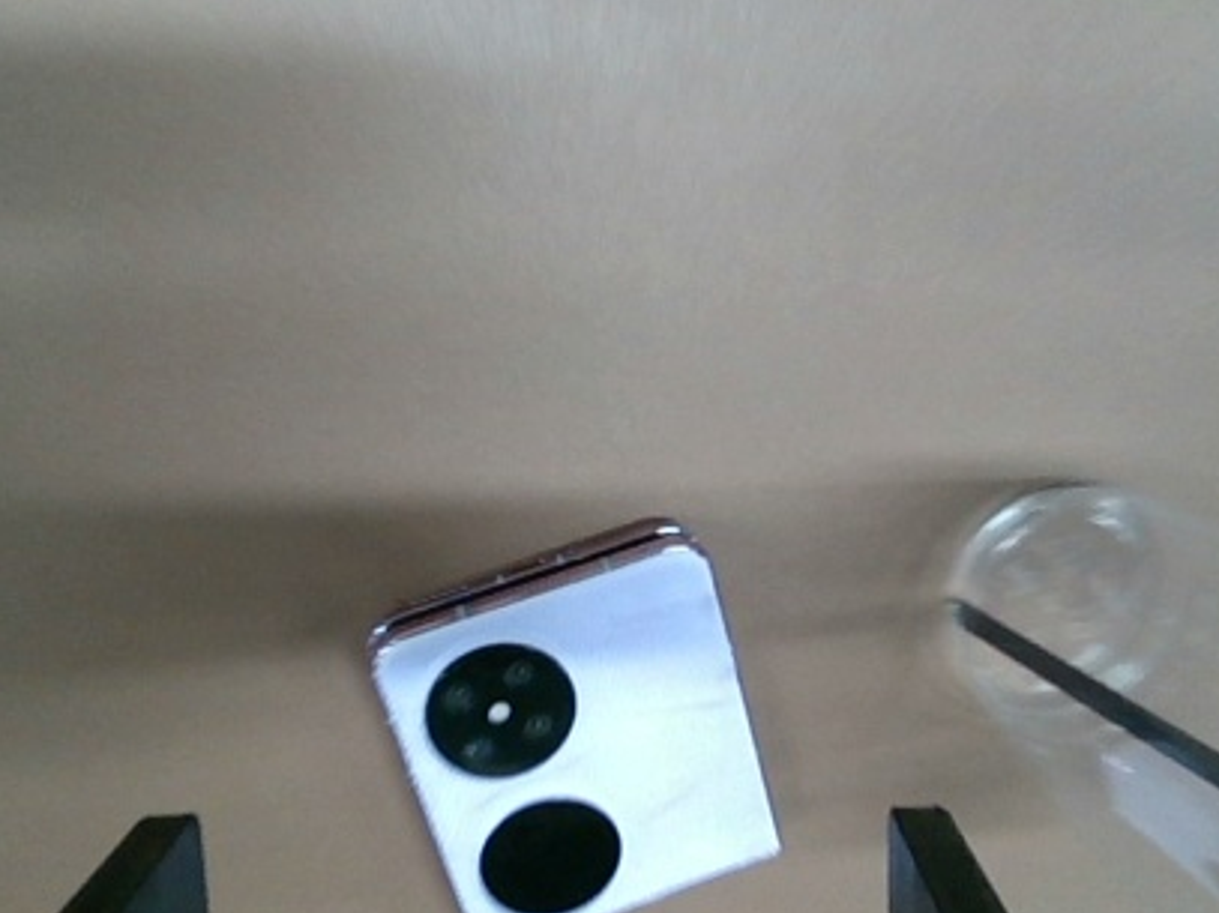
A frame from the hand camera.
- How wide does the hand have to open to take the phone? Report lengths in centimetres.
- The true width of the phone is 7.3cm.
